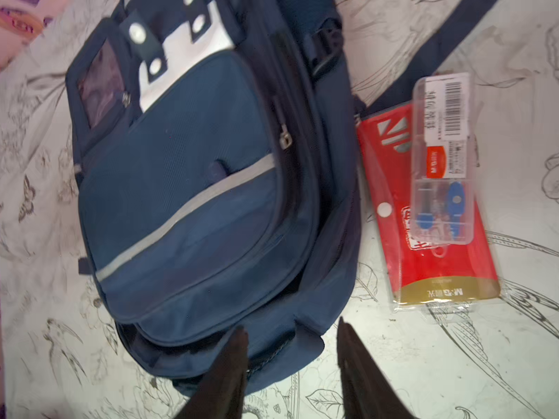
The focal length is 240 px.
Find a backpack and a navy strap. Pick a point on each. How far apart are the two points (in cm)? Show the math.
Backpack: at (215, 150), depth ≈ 18.6 cm
Navy strap: at (427, 57), depth ≈ 21.1 cm
Difference across the image ≈ 20.0 cm
Depth difference = 21.1 − 18.6 = 2.5 cm
Distance = √(difference across the image² + depth difference²) = √(20.0² + 2.5²) = 20.2 cm
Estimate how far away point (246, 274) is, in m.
0.17
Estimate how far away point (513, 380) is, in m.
0.18
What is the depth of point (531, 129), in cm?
18.5
